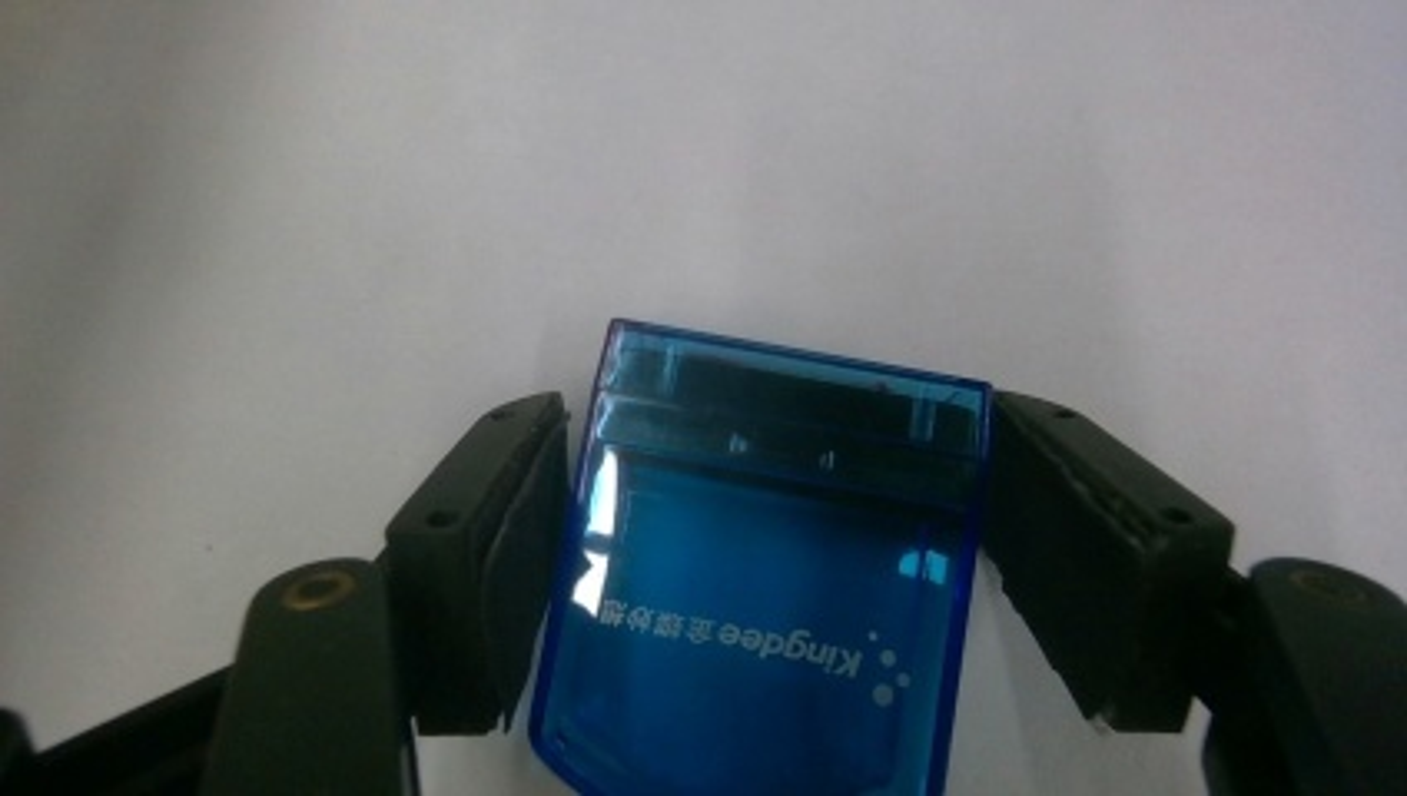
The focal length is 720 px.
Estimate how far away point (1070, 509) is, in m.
0.07
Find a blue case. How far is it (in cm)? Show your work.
Position in the image: (758, 618)
Opposite edges: (566, 550), (965, 616)
Size in pixels = sqrt((965 - 566)^2 + (616 - 550)^2) = 404 px
Real size ≈ 4.8 cm
Distance = focal length * real size / size in pixels = 720 * 4.8 / 404 = 8.6 cm
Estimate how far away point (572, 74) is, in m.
0.13
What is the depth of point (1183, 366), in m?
0.12
